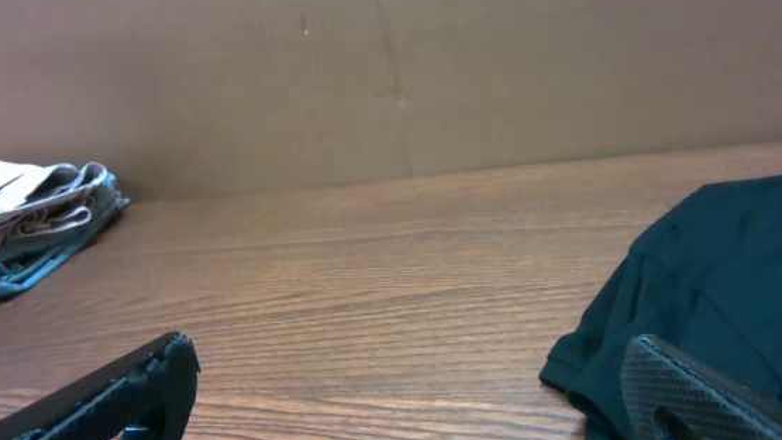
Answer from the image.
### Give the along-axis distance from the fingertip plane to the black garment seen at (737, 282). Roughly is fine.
Approx. 19 cm.

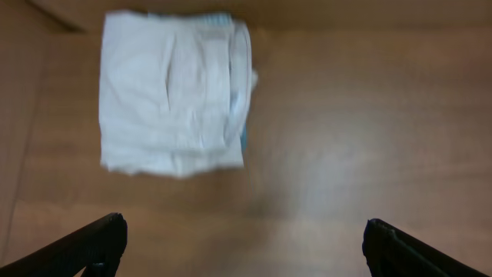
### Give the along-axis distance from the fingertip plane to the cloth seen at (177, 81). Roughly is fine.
Approx. 34 cm.

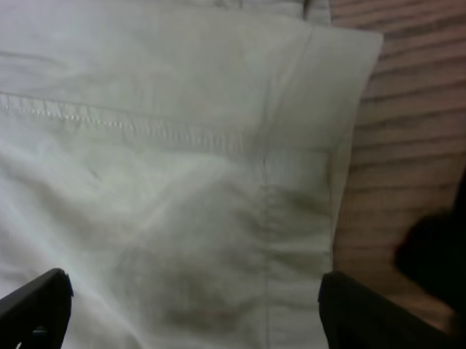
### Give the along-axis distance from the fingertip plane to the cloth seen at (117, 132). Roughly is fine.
Approx. 10 cm.

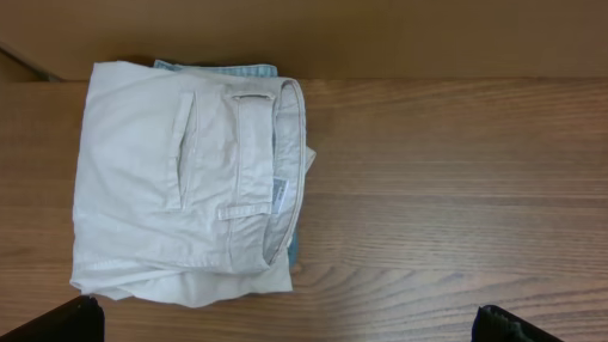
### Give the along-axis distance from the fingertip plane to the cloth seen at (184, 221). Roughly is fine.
Approx. 27 cm.

